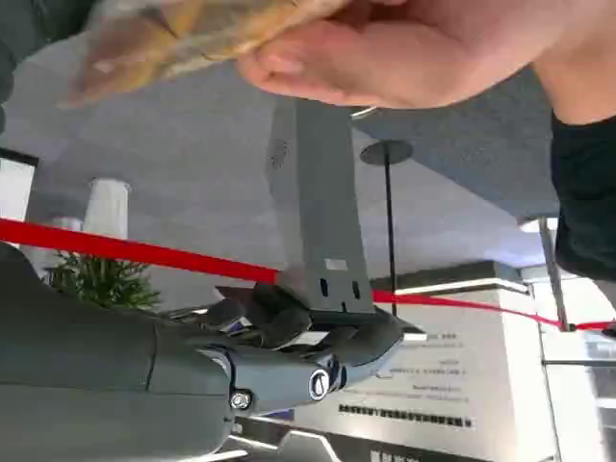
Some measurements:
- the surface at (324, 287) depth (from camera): 1.051 m
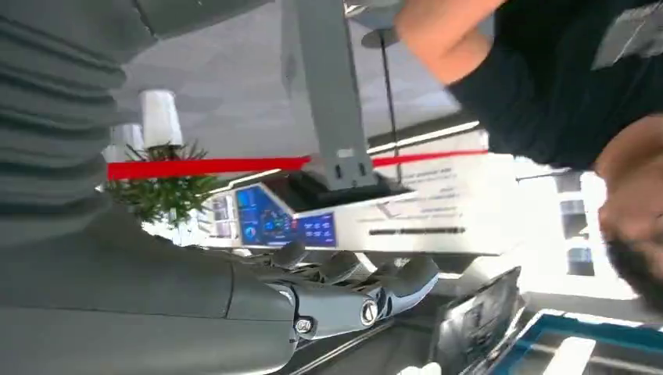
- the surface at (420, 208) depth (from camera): 5.331 m
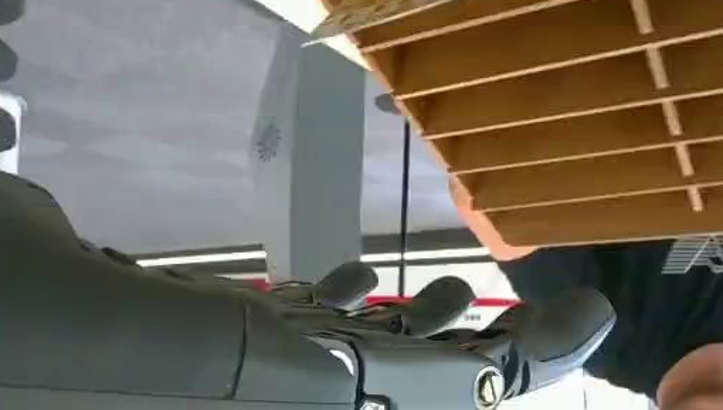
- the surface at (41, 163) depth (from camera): 3.736 m
